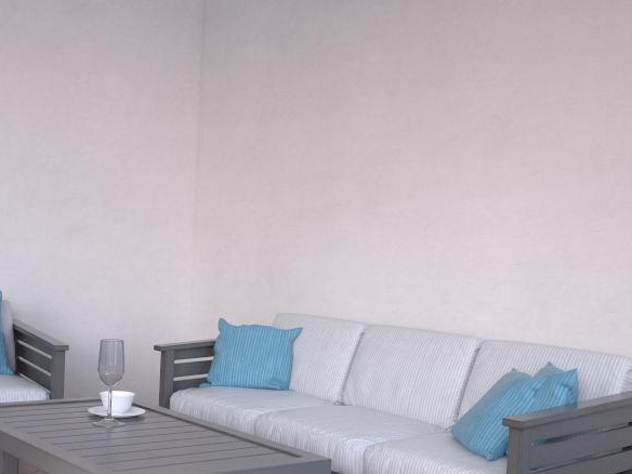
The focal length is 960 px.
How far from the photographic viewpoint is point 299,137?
5137 mm

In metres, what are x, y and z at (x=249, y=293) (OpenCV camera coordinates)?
(-0.38, 0.32, 5.41)

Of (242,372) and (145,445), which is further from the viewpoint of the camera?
(242,372)

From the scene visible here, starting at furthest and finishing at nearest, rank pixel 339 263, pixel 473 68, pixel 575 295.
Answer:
1. pixel 339 263
2. pixel 473 68
3. pixel 575 295

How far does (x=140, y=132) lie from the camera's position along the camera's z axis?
5.62 m

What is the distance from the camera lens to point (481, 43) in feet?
13.9

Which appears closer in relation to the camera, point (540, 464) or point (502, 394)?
point (540, 464)

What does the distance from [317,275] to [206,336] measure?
3.55ft

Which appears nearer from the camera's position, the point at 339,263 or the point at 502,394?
the point at 502,394

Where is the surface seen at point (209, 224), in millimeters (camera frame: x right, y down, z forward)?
(-641, -75, 5749)

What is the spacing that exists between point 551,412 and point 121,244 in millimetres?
3168

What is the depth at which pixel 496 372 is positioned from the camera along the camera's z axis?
375cm

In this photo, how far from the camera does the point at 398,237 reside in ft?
14.9

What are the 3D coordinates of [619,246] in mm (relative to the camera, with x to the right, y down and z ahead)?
(1124, 38, 3667)

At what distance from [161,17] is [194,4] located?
9.9 inches

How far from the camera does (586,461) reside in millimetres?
3176

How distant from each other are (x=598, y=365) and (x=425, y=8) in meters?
1.88

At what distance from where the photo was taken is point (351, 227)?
4.79 metres

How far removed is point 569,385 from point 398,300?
55.7 inches

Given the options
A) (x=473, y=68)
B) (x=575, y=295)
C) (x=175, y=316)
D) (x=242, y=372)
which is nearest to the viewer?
(x=575, y=295)

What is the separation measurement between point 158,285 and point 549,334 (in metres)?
2.63

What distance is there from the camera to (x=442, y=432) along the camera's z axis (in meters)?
3.82

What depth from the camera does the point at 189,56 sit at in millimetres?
5842
